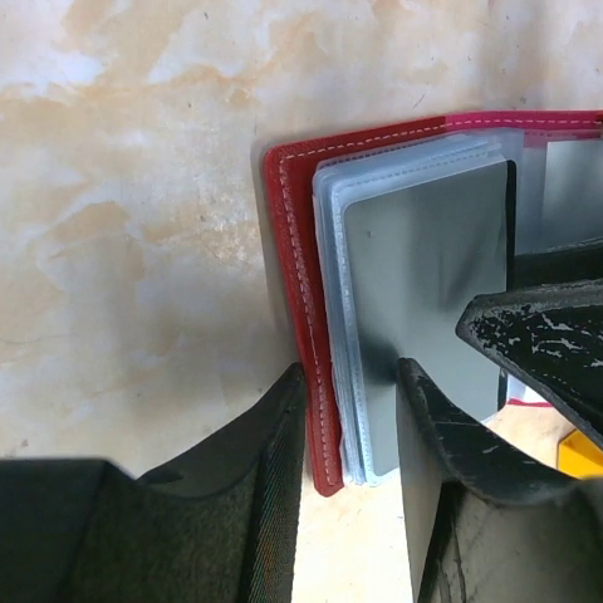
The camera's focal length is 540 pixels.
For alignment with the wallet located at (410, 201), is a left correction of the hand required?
No
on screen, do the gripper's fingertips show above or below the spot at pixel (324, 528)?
Above
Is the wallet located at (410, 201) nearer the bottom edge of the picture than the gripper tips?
No
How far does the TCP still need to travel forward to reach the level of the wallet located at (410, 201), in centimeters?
Roughly 2.5 cm
